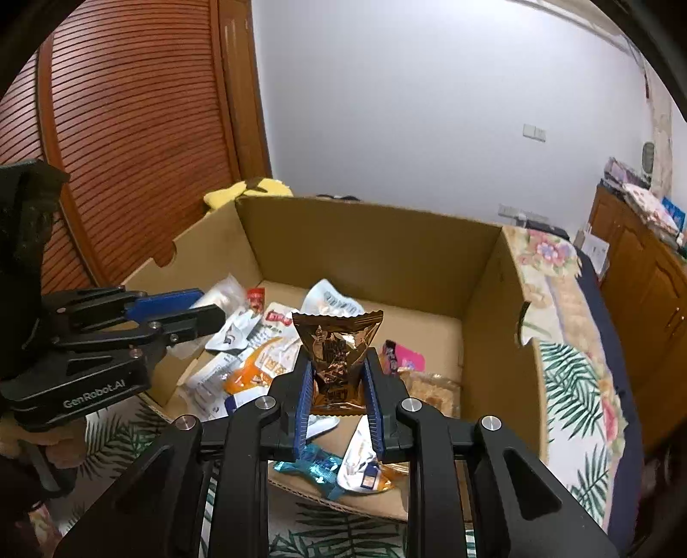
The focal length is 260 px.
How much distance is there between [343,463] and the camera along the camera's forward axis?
0.164 m

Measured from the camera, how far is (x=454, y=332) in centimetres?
27.0

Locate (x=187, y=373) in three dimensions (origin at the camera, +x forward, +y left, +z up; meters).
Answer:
(0.244, 0.162, -0.097)

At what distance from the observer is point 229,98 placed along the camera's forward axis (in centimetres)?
80.9

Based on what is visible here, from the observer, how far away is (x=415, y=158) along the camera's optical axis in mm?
1596

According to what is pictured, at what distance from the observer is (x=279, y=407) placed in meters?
0.077

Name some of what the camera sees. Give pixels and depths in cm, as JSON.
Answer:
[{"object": "brown foil snack packet", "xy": [337, 344], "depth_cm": 11.1}, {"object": "box", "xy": [369, 241], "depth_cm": 26.9}, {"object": "slatted wooden wardrobe", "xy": [142, 129], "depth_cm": 54.2}]

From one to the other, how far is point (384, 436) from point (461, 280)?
226 millimetres

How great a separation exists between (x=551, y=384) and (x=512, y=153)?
1.726m

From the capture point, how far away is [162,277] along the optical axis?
218 millimetres

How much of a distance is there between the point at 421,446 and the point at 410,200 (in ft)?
6.369

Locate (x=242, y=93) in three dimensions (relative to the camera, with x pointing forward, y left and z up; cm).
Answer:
(141.9, 65.8, 134.4)

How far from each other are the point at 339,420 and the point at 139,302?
181 mm

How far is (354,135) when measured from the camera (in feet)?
5.383

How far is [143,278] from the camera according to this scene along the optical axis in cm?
19.8

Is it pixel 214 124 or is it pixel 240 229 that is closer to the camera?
pixel 240 229

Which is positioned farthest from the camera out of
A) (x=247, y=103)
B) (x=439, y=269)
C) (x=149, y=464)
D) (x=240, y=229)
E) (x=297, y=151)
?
(x=297, y=151)

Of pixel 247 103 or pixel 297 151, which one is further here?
pixel 297 151
